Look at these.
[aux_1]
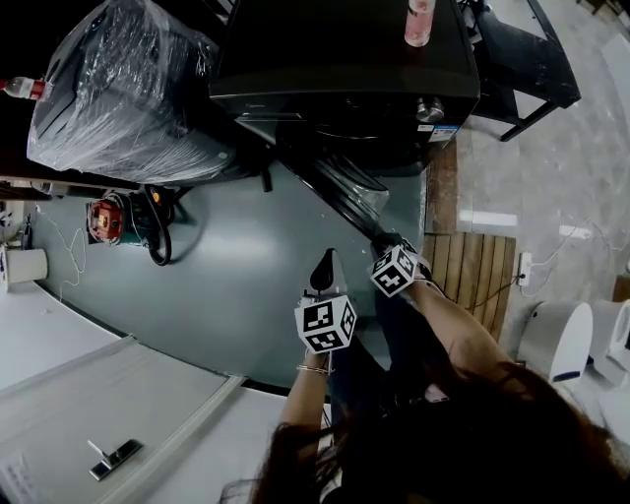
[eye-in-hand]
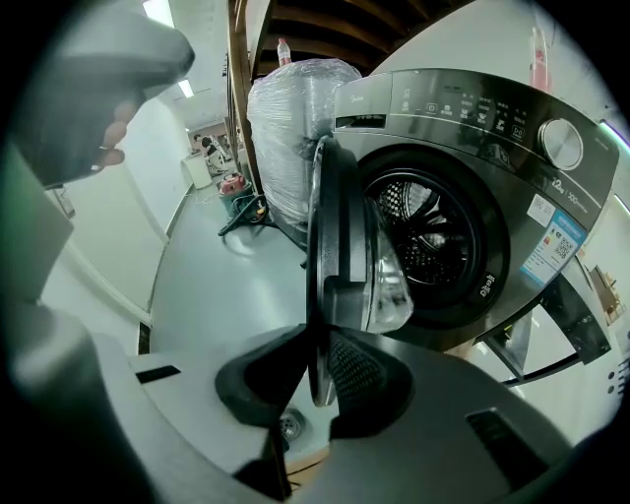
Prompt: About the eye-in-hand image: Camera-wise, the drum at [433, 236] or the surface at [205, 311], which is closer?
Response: drum at [433, 236]

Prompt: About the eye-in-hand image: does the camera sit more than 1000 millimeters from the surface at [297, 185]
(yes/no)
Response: no

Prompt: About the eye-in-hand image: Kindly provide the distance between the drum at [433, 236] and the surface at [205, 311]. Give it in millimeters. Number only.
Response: 1363

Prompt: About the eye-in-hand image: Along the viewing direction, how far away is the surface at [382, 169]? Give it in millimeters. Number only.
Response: 300

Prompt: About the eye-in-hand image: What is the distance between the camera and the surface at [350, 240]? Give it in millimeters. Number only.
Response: 107

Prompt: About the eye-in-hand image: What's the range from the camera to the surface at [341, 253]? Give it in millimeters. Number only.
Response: 106

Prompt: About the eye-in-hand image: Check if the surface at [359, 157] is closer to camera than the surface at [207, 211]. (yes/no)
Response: yes

